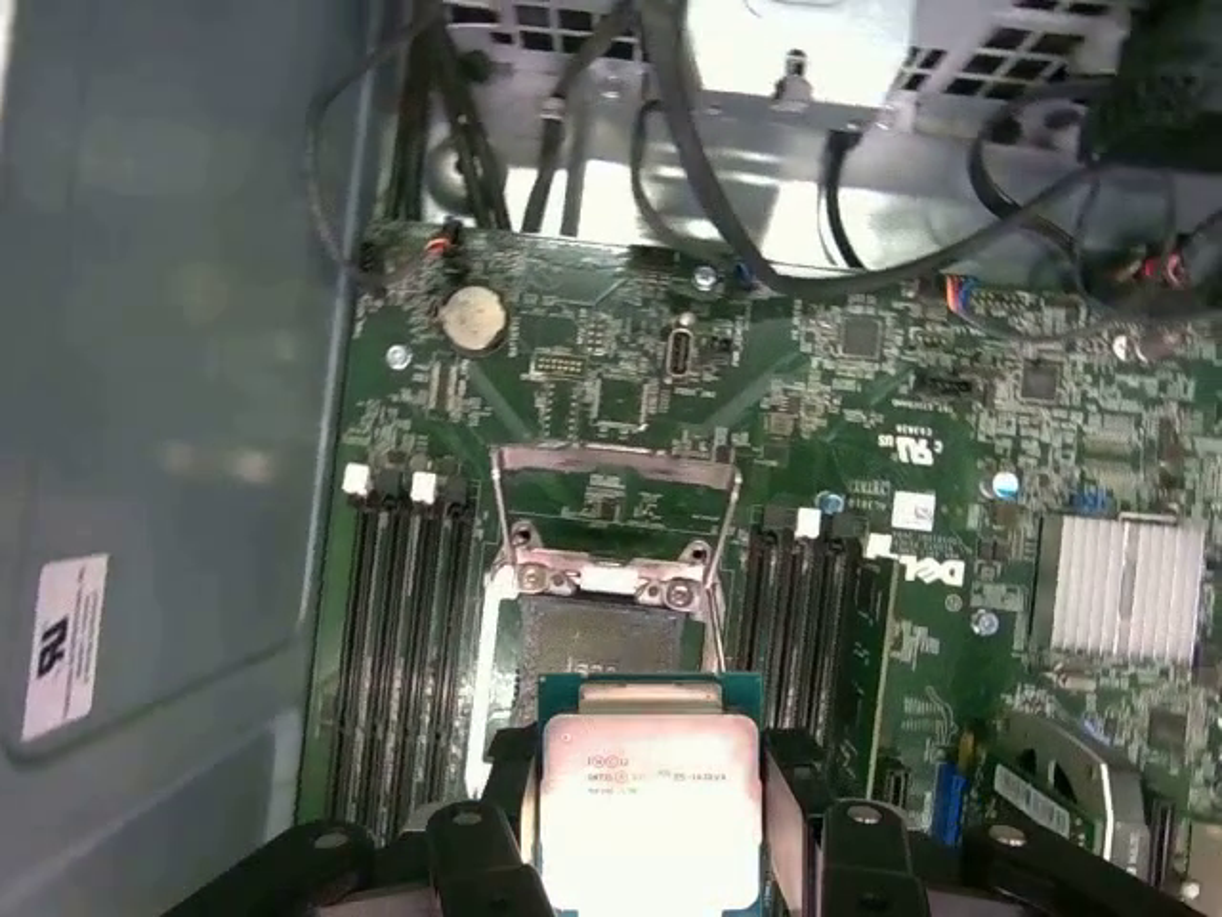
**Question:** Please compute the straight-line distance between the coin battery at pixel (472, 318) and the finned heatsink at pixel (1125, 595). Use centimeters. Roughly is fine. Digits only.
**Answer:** 22

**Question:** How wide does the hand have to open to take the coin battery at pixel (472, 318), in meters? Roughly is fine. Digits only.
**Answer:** 0.02

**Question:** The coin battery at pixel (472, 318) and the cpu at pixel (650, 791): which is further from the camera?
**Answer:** coin battery

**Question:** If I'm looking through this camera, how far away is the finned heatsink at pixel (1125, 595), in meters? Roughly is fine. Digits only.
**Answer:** 0.23

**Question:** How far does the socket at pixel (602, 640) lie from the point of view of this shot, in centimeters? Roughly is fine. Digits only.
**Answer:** 24

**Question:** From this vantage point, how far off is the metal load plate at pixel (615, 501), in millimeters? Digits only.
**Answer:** 243

